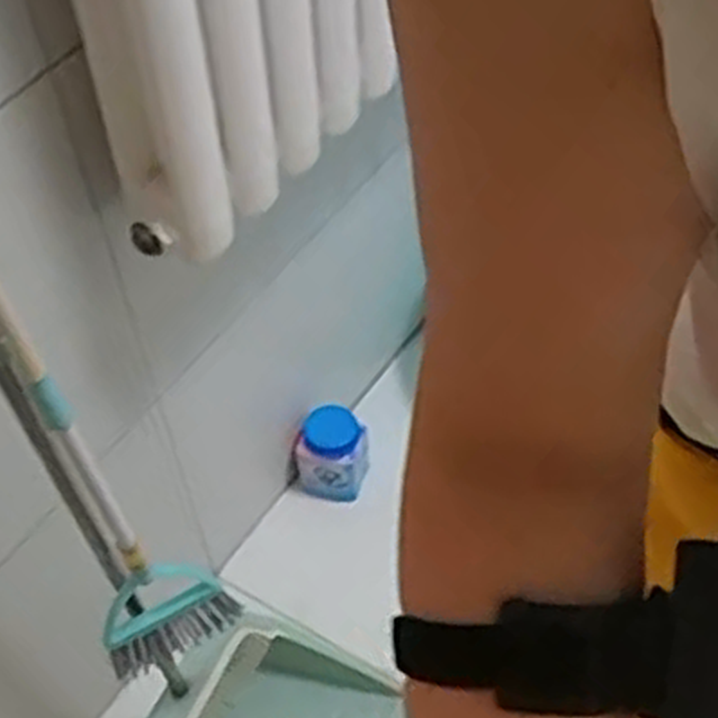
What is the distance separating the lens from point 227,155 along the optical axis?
84.8cm

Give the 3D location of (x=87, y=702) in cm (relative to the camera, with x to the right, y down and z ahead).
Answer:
(-31.2, 39.4, 117.7)

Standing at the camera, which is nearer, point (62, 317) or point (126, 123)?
point (126, 123)

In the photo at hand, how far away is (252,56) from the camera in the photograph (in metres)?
0.816

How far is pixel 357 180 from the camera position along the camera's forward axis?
1237mm

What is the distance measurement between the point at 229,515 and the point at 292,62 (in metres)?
0.642

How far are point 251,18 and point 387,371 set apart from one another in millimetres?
795

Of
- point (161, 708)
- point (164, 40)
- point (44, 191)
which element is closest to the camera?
point (164, 40)

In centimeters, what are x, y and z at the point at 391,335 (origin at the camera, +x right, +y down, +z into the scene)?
(4.5, -3.2, 151.3)

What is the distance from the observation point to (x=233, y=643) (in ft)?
3.841

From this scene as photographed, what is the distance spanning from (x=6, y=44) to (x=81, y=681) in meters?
0.706

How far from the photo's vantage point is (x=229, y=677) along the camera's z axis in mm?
1164

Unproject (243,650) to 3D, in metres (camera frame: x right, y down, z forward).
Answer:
(-0.132, 0.333, 1.181)

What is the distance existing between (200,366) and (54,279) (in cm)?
25.7

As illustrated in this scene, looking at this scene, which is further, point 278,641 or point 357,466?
point 357,466

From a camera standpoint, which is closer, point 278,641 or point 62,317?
point 62,317

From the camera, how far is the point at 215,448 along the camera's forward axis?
1248 millimetres

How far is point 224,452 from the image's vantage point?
126.9cm

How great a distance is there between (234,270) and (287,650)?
44.5 centimetres

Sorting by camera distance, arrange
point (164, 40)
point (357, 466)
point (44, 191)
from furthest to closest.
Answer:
point (357, 466) > point (44, 191) > point (164, 40)

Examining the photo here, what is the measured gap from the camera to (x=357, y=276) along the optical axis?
1348 millimetres

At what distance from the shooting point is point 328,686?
1213mm

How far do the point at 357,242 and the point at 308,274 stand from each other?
3.79 inches
